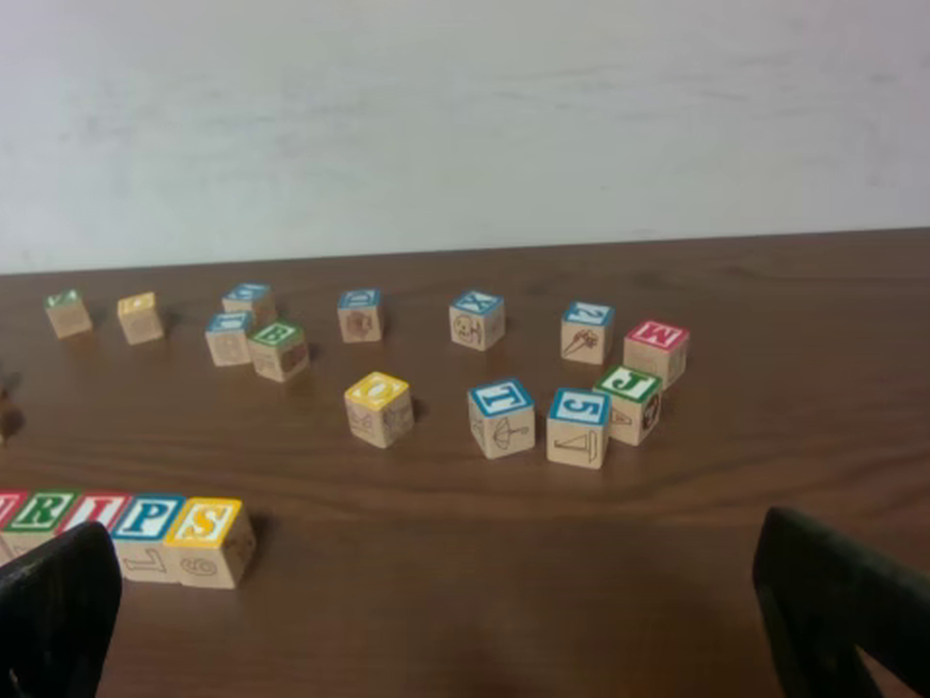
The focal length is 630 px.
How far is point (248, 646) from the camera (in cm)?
27.5
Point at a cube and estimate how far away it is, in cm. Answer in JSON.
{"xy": [578, 415], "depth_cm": 33.7}
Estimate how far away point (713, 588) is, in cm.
27.5
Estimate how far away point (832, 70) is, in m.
0.514
